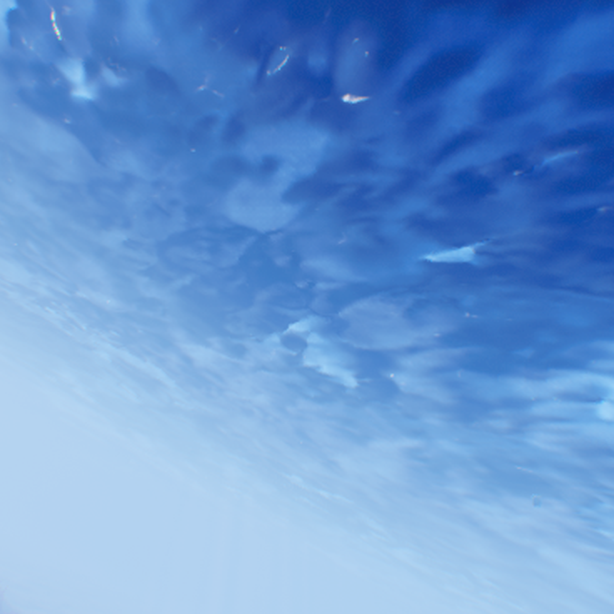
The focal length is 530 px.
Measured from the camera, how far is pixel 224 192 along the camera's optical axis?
1151cm

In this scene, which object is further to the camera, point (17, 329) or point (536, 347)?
point (17, 329)

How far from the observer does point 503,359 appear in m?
12.9

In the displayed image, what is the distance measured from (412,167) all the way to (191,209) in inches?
237

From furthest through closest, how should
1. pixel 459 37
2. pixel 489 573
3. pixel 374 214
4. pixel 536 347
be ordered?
pixel 489 573 > pixel 536 347 > pixel 374 214 > pixel 459 37

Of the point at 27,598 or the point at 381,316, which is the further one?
the point at 27,598

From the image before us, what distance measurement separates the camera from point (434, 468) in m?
22.3

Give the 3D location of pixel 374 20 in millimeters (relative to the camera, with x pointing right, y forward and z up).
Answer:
(882, 6745, 3801)

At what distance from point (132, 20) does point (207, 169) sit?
3.34 m

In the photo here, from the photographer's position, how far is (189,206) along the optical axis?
41.2ft

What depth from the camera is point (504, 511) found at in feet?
76.8

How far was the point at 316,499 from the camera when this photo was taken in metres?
40.5

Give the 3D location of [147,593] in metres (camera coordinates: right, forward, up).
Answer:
(-19.66, 68.25, -34.44)

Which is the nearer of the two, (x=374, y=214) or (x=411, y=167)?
(x=411, y=167)

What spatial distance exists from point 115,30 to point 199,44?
5.48 feet

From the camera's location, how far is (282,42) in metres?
7.57

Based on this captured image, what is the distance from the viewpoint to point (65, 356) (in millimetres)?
34291

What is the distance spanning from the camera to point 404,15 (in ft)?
21.5

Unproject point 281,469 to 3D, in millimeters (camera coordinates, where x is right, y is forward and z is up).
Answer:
(-1805, 36326, -10467)

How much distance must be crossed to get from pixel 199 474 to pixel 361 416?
42.1 metres

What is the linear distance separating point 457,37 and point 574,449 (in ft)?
42.1

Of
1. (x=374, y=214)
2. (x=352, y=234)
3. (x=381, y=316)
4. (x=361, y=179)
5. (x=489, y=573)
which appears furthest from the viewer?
(x=489, y=573)

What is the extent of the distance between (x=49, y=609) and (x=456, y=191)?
37156 millimetres
